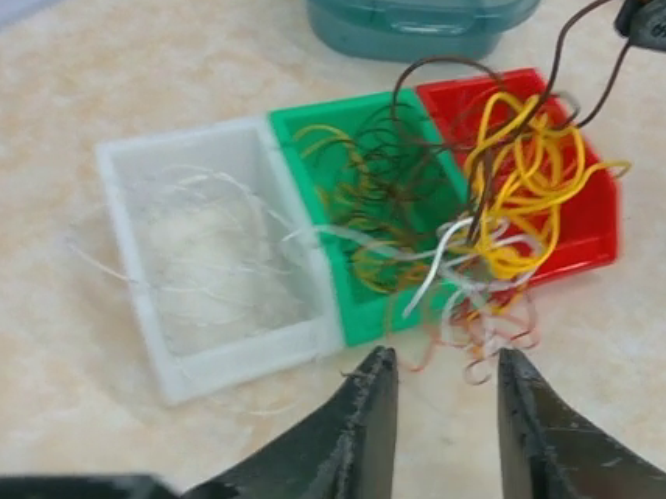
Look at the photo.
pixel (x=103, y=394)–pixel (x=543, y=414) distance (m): 0.426
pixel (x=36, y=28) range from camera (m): 0.670
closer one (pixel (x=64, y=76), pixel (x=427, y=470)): pixel (x=427, y=470)
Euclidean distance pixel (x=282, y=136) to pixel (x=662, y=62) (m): 0.475
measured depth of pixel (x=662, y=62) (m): 0.718
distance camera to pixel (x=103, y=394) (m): 0.476
